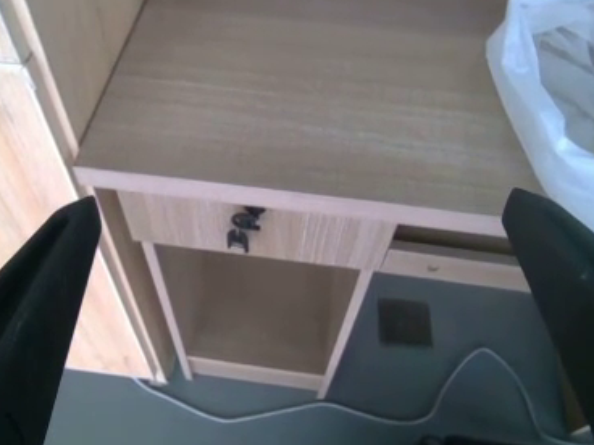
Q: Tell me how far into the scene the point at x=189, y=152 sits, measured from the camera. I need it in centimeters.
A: roughly 49.8 cm
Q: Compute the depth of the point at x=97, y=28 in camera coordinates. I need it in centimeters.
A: roughly 50.7 cm
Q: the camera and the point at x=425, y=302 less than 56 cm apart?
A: no
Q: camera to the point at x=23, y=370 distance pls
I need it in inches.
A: roughly 3.4 in
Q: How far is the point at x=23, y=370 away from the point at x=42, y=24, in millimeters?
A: roughly 388 mm
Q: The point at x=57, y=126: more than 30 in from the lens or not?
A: no
